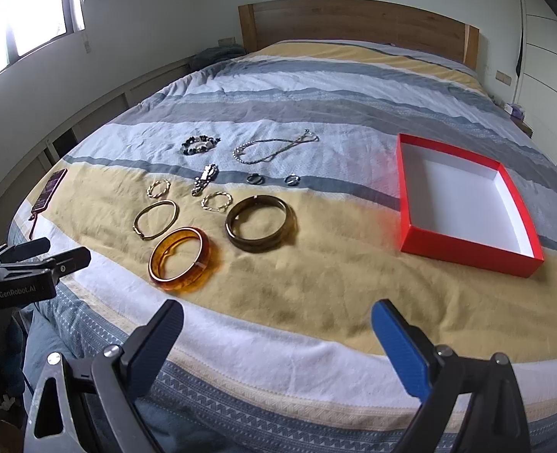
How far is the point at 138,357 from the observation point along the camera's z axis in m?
0.062

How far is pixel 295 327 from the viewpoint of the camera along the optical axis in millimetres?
177

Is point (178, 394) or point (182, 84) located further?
point (182, 84)

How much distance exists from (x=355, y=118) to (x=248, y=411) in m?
0.485

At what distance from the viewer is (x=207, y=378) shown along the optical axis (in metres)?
0.142

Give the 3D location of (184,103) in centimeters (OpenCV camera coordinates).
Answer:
(-30.2, -39.8, 64.1)

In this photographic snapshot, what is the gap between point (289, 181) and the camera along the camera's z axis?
0.985 ft

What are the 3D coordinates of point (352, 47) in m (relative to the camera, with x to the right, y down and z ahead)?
(0.441, -1.070, 1.051)

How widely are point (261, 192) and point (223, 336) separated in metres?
0.180

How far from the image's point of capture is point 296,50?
113.1 centimetres

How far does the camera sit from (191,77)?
0.894 m

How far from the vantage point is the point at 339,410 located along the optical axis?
0.120 meters

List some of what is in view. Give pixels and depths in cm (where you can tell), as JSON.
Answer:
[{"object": "empty red box", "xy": [464, 201], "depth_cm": 25.6}, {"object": "thin gold bangle", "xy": [154, 219]}, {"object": "dark bangle", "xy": [261, 222]}, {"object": "amber bangle", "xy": [180, 260]}]

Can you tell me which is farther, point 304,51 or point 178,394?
point 304,51

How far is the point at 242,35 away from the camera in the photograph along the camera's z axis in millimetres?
1440

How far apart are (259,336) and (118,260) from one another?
0.202m

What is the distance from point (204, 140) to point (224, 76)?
0.763 m

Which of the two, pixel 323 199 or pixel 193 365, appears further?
pixel 323 199
